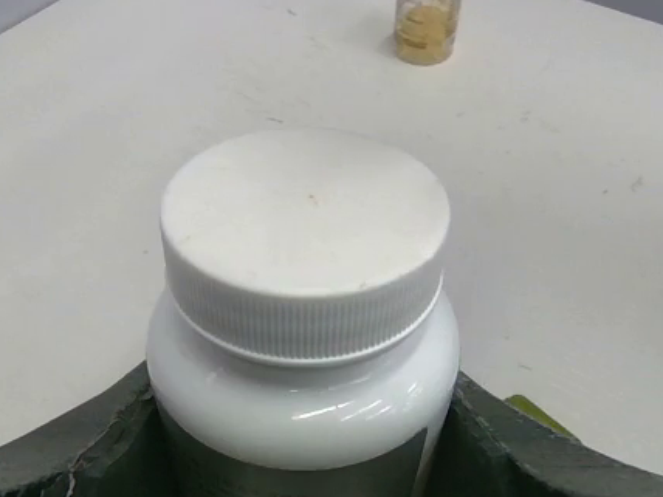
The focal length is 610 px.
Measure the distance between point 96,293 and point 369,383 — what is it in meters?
0.324

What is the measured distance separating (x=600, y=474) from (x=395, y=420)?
2.6cm

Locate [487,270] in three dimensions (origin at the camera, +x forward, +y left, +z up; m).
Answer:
(0.380, -0.096, -0.014)

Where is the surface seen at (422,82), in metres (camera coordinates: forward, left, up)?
(0.499, -0.072, 0.132)

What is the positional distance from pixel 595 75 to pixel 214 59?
31.3 cm

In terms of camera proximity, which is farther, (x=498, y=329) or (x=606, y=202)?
(x=606, y=202)

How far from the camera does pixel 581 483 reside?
2.58 inches

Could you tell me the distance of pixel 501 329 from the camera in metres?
0.353

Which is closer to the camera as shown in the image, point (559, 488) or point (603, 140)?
point (559, 488)

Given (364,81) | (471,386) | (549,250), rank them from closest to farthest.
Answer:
(471,386), (549,250), (364,81)

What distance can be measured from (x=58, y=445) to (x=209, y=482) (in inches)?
0.92

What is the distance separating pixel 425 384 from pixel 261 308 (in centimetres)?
3.0

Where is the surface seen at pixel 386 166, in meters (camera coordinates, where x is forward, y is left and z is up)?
(0.088, -0.008, 0.012)

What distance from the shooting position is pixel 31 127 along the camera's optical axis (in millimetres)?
469

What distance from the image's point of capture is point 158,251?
0.389 meters

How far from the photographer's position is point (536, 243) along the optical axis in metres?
0.392

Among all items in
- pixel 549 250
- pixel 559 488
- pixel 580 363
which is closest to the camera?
pixel 559 488

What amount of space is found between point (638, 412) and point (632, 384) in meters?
0.016

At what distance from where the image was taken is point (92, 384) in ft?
1.082

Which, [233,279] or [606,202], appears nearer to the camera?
[233,279]

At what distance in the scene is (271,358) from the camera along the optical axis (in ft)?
0.246

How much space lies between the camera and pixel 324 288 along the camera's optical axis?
7.0 centimetres

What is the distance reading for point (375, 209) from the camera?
7.9 centimetres
